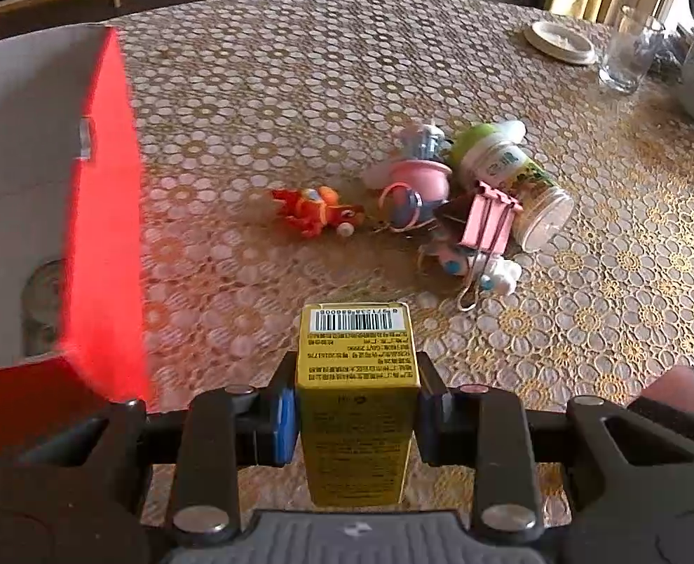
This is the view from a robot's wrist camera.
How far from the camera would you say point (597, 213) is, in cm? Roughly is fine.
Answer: Maybe 34 cm.
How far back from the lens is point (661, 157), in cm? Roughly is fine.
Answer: Around 39 cm.
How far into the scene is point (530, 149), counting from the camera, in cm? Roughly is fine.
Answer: Maybe 38 cm.
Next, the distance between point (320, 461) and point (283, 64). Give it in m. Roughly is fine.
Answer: Around 0.37 m.
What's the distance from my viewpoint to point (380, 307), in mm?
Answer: That's 135 mm.
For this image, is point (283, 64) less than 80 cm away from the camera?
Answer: Yes
